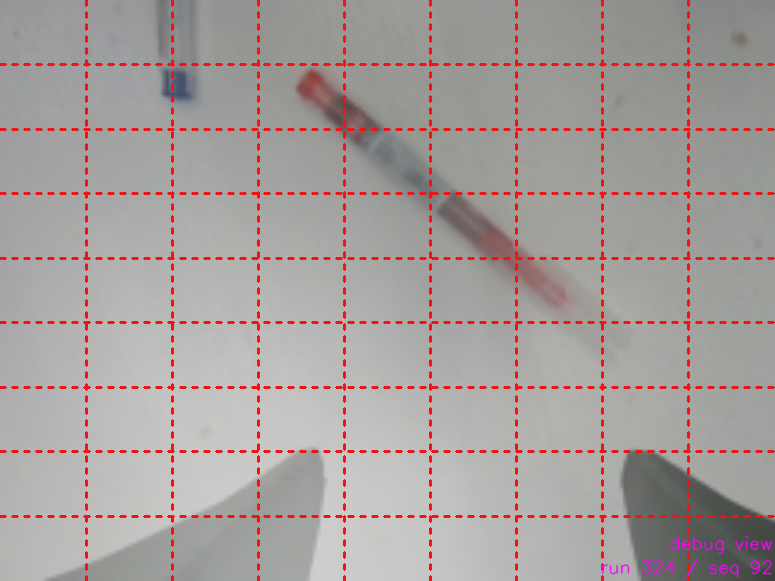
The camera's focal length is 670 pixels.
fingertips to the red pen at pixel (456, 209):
4.2 in
